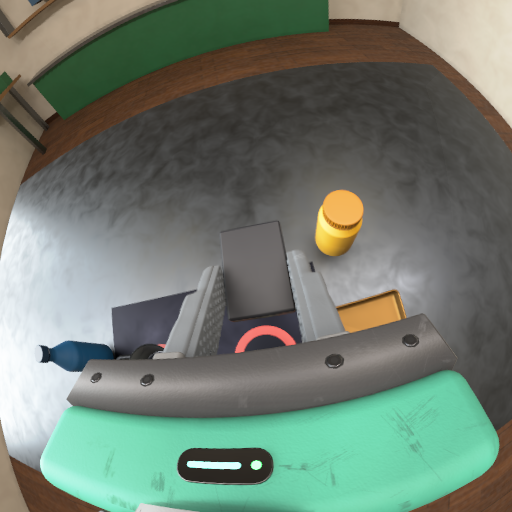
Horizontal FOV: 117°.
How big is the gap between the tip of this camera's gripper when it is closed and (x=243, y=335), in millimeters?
303

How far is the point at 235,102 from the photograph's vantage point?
0.65 metres

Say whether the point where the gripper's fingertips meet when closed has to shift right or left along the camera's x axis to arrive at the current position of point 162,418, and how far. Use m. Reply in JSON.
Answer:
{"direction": "left", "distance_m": 0.022}

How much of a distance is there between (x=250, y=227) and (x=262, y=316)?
56mm

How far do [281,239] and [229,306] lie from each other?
0.05m

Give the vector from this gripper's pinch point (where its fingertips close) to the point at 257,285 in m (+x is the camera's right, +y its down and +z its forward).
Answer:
(0.001, 0.007, -0.008)

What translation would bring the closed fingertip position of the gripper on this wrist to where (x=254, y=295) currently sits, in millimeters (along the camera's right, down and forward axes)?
(-1, 13, -10)

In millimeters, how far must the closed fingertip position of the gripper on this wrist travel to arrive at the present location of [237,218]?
366

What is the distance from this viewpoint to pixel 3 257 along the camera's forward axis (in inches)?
25.09

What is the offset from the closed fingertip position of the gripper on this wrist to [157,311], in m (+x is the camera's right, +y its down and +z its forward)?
(-0.196, 0.100, 0.312)

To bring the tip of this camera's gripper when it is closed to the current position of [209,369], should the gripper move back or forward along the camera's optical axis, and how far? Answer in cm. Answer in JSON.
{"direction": "back", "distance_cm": 9.2}

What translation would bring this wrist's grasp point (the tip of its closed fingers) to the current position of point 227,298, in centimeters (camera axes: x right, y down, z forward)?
(-1.7, 1.5, -0.8)

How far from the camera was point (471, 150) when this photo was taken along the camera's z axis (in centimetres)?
47.8

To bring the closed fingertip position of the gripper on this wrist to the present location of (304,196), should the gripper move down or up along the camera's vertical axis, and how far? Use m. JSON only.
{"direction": "up", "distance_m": 0.132}

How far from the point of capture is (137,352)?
40.2 centimetres

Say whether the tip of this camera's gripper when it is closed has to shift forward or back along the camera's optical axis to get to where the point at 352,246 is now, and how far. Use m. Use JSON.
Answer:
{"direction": "forward", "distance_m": 0.296}

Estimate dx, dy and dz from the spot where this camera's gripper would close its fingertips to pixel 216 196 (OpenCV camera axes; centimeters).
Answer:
(-8.6, -14.0, 38.1)

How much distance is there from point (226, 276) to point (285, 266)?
0.04 meters

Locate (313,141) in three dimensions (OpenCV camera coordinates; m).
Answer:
(0.138, -0.274, 0.548)

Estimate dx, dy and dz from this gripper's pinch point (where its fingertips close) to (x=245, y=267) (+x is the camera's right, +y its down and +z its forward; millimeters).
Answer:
(-6, -3, -3)
